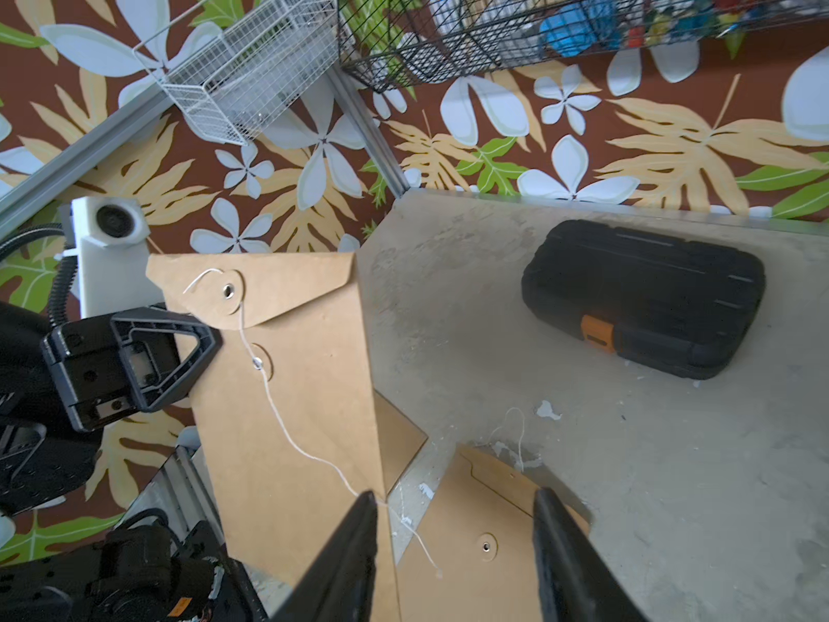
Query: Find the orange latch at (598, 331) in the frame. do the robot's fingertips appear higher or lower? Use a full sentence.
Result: In the frame, the robot's fingertips appear lower than the orange latch at (598, 331).
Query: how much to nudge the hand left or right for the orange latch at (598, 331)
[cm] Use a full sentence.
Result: The TCP must translate sideways to align with the orange latch at (598, 331), by 16.7 centimeters to the right.
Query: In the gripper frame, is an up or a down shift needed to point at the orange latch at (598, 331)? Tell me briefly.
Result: Move the gripper down.
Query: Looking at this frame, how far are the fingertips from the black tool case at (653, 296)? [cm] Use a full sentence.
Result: The separation between the fingertips and the black tool case measures 37.4 centimeters.
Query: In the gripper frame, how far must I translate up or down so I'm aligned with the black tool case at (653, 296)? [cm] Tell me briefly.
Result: Move 7.3 centimeters down.
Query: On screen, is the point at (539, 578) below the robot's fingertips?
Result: Yes.
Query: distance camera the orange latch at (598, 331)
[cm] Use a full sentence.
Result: By my estimate, the orange latch at (598, 331) is 41.0 centimeters from the camera.
